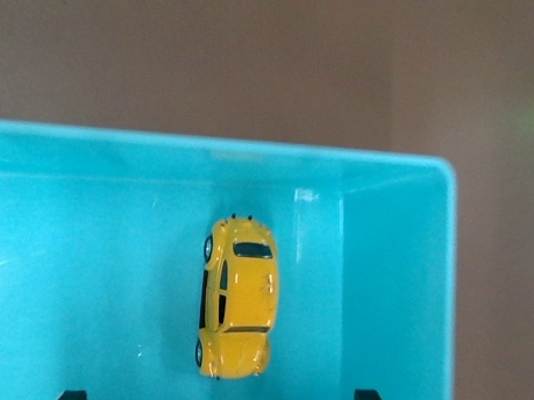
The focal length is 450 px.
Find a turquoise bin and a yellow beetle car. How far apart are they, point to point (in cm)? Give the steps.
Turquoise bin: at (38, 247), depth ≈ 25.9 cm
Yellow beetle car: at (240, 276), depth ≈ 25.7 cm
Difference in the image plane ≈ 11.7 cm
Depth difference = 25.9 - 25.7 = 0.2 cm
Total distance = sqrt(difference in the image plane^2 + depth difference^2) = sqrt(11.7^2 + 0.2^2) = 11.7 cm
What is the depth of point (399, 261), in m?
0.287
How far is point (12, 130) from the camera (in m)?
0.167
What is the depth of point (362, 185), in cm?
30.4
